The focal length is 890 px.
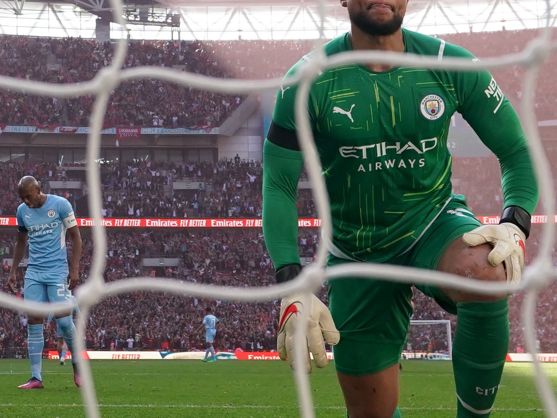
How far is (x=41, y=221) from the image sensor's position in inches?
321

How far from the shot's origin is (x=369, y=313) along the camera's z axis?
3.66 m

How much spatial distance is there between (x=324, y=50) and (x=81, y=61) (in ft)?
112

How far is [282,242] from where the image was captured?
3516mm

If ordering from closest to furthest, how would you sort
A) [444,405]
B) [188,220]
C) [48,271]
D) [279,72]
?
[444,405], [48,271], [188,220], [279,72]

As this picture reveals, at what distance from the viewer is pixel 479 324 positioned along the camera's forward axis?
3.47m

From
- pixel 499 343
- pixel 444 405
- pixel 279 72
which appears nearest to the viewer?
pixel 499 343

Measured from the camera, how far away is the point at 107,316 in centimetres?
2822

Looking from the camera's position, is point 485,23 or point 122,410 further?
point 485,23

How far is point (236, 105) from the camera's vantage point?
34621mm

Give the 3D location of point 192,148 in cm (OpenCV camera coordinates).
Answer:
(-351, -242, 3554)

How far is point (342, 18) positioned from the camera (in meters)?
59.5

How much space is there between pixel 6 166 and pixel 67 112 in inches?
123

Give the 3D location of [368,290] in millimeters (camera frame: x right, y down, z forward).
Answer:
(358, 330, 3675)

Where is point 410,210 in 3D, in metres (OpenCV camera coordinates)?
(0.51, 0.01, 3.59)

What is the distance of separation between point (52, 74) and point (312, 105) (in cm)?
3312

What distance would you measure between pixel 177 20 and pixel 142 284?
37.7 meters

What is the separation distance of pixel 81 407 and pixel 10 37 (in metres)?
31.4

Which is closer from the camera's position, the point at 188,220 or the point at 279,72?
the point at 188,220

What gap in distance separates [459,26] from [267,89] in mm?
40797

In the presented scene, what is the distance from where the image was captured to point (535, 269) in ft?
5.31

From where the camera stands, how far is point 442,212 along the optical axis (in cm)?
358

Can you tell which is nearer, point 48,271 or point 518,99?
point 48,271
